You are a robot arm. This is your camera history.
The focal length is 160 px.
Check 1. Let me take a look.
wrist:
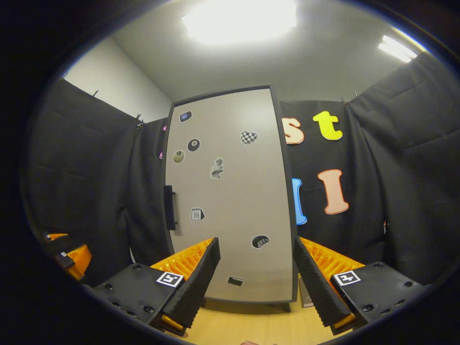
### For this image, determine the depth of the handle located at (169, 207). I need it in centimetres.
Approximately 40.5 cm

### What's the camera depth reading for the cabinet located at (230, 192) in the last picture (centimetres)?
Approximately 39.2 cm

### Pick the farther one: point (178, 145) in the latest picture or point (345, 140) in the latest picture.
Point (345, 140) in the latest picture

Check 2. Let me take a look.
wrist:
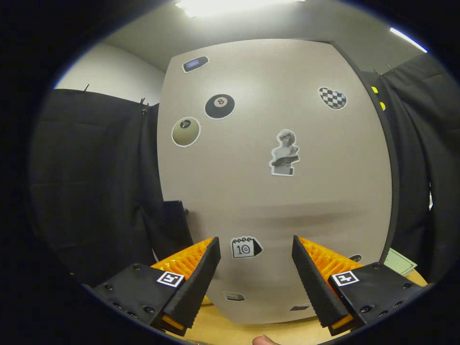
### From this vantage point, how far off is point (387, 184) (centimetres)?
Approximately 13.1 cm

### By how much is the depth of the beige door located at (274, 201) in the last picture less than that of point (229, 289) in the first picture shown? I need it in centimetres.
15.9 cm

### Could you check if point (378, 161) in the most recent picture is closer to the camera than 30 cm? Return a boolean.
True

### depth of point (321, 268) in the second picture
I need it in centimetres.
Approximately 7.4 cm

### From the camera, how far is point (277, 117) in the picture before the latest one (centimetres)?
Approximately 39.6 cm

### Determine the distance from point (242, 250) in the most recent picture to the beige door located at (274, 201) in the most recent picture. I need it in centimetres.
Approximately 8.9 cm

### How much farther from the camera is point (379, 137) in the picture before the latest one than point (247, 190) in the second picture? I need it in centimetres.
31.8 cm

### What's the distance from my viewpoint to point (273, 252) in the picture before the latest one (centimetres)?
Approximately 32.9 cm

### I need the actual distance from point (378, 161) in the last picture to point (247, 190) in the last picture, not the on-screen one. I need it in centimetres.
Approximately 19.4 cm

